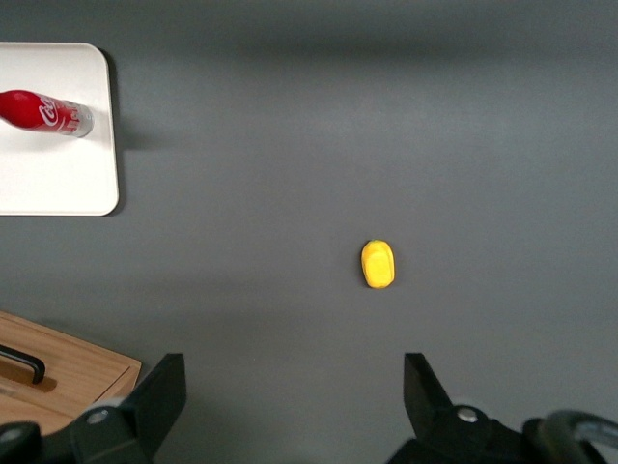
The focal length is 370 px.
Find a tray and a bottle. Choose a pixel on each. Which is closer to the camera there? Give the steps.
Tray: at (57, 178), depth ≈ 59.8 cm
Bottle: at (43, 111), depth ≈ 47.8 cm
Comparison: 47.8 < 59.8
Closer to the camera: bottle
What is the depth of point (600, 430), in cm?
11.9
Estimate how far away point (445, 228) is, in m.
0.618
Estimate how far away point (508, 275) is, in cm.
63.3
